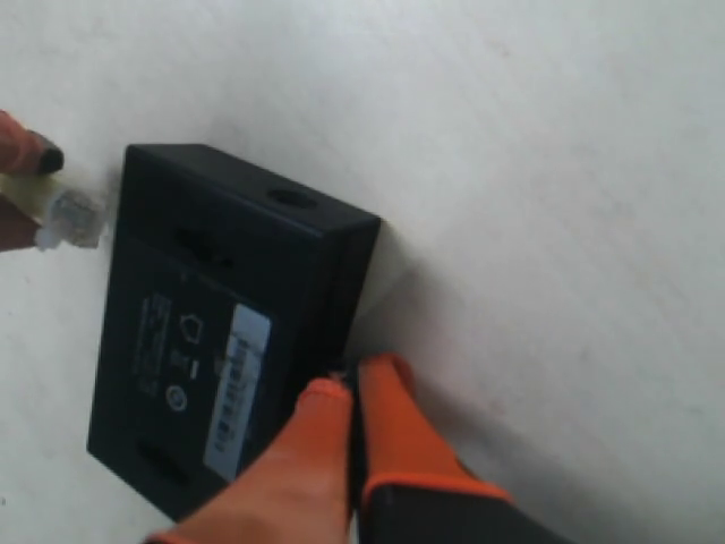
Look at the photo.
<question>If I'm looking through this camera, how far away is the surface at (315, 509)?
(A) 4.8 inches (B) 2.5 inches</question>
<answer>B</answer>
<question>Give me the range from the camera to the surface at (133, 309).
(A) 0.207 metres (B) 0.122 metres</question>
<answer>B</answer>
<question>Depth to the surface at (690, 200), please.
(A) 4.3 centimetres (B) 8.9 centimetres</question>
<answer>B</answer>
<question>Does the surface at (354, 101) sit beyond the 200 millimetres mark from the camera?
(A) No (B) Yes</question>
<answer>A</answer>
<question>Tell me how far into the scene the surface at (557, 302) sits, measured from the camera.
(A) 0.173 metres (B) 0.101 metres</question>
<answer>B</answer>
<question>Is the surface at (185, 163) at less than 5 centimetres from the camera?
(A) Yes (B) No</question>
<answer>B</answer>
